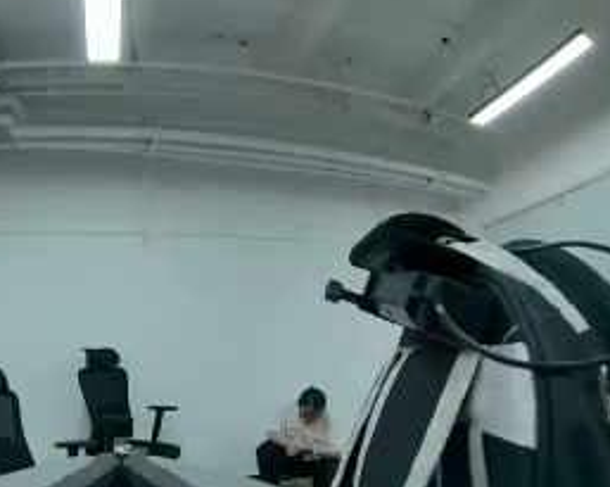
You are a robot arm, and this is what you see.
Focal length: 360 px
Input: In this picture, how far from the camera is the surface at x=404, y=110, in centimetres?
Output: 384.8 cm
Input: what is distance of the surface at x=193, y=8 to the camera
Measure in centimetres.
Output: 250.1 cm
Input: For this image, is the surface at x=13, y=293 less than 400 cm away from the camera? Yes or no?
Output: Yes
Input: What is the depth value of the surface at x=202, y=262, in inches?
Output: 112.9 in
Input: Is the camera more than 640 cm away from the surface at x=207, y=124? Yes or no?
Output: No
